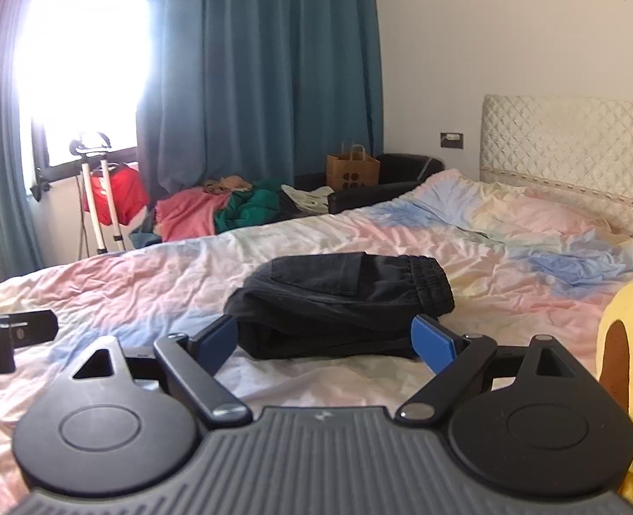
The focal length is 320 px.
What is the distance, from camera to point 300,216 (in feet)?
4.952

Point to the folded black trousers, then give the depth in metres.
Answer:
(341, 306), 0.419 metres

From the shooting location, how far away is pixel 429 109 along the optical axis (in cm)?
161.4

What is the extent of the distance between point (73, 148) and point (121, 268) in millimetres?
721

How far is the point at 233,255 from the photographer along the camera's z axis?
763 millimetres

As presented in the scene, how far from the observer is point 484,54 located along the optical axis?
1139mm

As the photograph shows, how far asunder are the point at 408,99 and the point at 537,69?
0.941 metres

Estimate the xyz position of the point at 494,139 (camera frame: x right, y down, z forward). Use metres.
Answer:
(0.756, -0.499, 1.157)

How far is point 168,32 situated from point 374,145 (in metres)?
1.537

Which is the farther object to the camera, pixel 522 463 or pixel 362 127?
pixel 362 127

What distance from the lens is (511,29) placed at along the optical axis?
0.943 m

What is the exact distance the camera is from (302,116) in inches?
73.11

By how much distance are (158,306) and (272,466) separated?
590 millimetres

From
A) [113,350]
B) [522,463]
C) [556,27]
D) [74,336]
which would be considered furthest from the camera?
[556,27]

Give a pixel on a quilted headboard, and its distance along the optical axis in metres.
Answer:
[574,148], 0.795 metres

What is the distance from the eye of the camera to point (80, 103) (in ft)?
4.652

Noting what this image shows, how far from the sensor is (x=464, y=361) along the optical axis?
0.251ft

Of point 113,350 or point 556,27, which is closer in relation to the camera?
point 113,350

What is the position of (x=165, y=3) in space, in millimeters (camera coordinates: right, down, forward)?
(-893, -1451, 1276)
